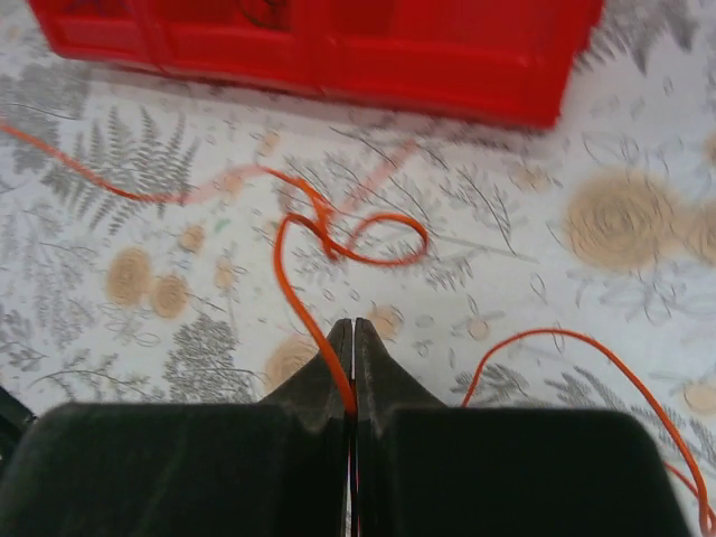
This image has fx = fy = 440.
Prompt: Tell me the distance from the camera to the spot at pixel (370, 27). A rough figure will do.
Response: 24 centimetres.

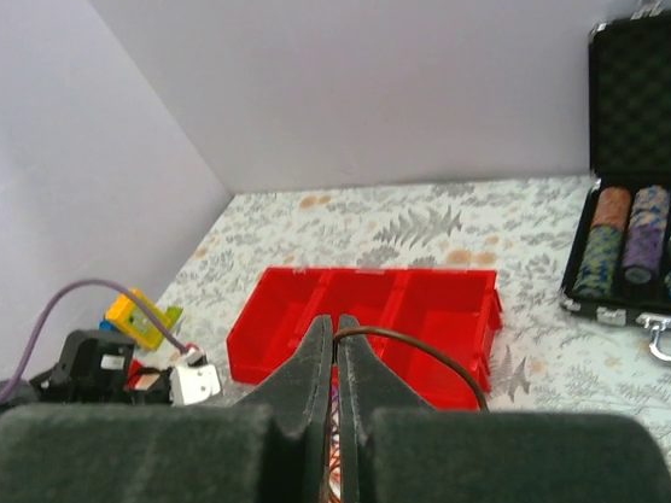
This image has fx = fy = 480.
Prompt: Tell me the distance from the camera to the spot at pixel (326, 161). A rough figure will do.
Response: 94 centimetres.

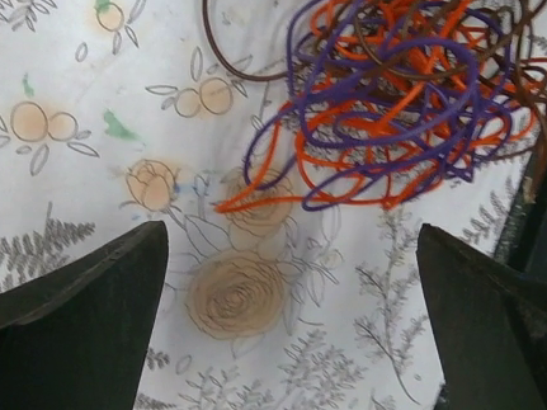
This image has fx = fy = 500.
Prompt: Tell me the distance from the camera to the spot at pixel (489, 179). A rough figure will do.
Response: 21 centimetres.

